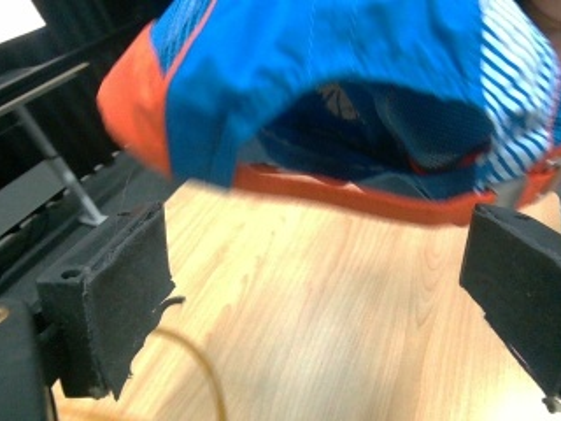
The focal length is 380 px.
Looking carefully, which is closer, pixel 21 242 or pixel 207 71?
pixel 207 71

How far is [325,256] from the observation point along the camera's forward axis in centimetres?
49.2

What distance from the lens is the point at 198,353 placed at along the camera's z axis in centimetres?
42.9

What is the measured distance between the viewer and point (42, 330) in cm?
6.6

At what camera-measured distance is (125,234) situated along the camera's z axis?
0.271 feet

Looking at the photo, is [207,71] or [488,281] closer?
[488,281]

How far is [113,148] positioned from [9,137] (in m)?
0.68

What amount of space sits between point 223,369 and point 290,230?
21.6 cm

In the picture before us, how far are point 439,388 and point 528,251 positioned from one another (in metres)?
0.31

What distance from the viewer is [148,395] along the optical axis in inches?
15.89

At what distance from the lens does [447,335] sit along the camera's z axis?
366 mm

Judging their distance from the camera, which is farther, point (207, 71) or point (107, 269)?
point (207, 71)

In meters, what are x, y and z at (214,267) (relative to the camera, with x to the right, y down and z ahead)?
(-0.092, 0.080, 0.532)

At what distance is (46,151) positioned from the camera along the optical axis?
164.7 centimetres

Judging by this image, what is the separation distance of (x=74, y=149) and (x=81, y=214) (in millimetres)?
507

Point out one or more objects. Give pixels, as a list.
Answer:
- cap (330, 97)

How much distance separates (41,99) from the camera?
2043 mm

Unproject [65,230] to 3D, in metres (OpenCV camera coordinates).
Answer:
(-1.095, 0.103, 1.933)
